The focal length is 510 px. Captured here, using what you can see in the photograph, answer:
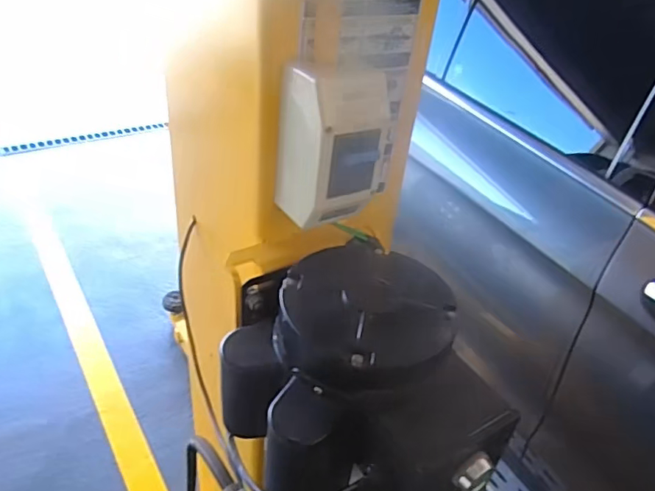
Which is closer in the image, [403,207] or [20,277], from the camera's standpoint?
[403,207]

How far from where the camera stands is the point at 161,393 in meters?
1.771

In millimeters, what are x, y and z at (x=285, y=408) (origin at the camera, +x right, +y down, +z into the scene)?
(-34, 130, 410)

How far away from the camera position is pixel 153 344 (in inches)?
78.00

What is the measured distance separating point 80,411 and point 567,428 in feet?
5.055

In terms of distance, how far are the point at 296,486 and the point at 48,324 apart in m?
2.026

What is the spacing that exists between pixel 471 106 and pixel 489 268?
0.441 metres

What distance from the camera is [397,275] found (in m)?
0.494

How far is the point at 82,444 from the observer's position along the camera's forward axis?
1.645 meters

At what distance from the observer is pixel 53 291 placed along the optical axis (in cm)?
222.7

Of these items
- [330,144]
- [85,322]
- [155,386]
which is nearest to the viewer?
[330,144]

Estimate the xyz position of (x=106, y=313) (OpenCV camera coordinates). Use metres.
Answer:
(-0.926, 0.286, 2.145)

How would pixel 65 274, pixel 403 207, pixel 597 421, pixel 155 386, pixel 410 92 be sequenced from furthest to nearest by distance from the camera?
1. pixel 65 274
2. pixel 155 386
3. pixel 403 207
4. pixel 597 421
5. pixel 410 92

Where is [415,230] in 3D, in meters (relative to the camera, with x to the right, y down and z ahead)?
(0.269, -0.045, 1.572)

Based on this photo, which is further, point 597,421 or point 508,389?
point 508,389

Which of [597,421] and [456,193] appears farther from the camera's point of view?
[456,193]

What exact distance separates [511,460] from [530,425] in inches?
4.85

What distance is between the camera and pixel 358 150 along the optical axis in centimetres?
43.9

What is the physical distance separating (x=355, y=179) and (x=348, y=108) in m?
0.063

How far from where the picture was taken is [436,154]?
4.976 feet

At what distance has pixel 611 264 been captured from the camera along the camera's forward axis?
995 mm

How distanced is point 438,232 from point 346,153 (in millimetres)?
1123

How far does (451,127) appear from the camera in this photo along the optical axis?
1.460m
